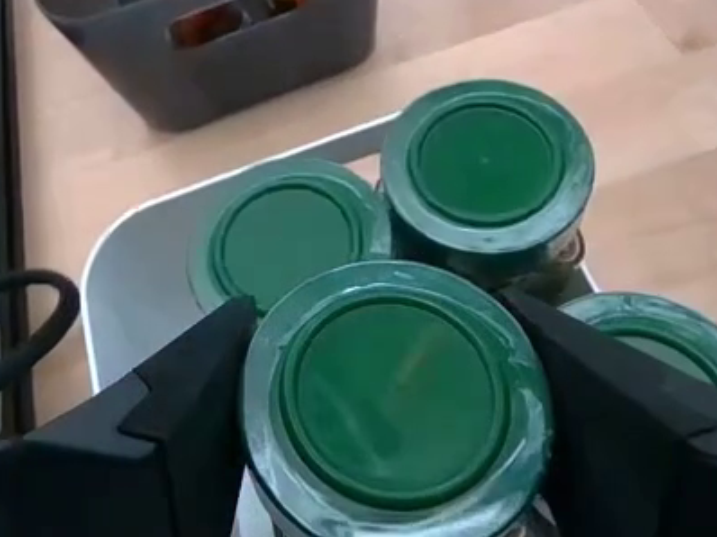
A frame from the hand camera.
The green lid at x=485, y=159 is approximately 0.042 meters in width.
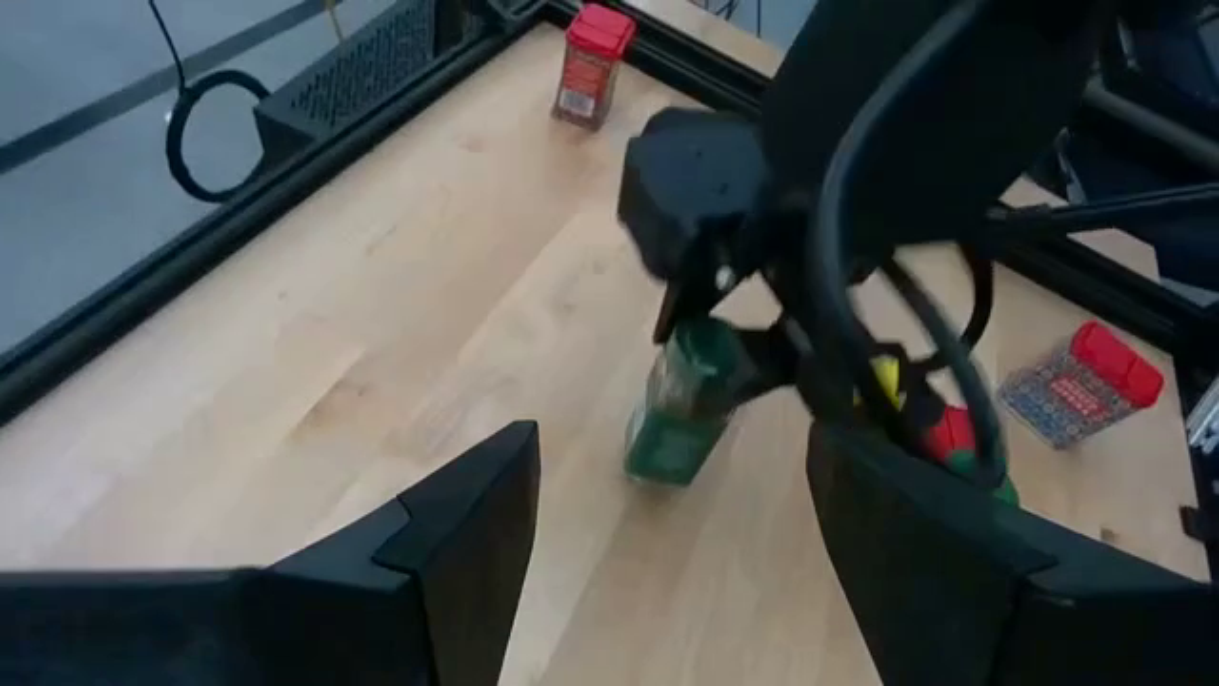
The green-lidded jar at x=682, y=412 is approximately 0.045 meters in width.
